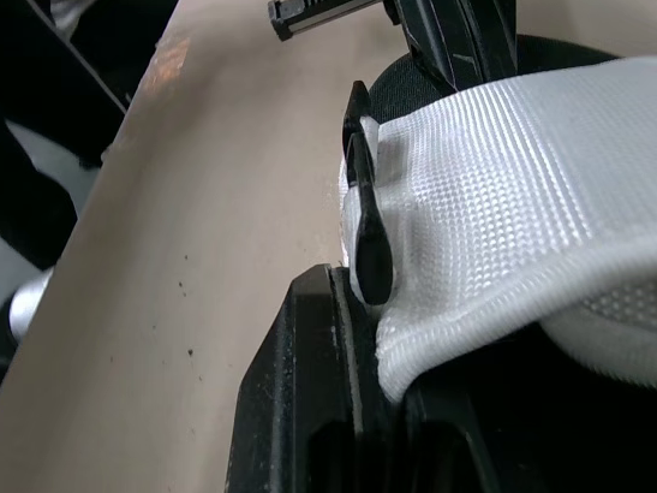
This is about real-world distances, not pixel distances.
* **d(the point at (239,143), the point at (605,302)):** 0.18 metres
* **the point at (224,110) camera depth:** 0.24 metres
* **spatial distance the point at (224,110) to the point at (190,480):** 0.18 metres
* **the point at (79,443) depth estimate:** 0.14 metres
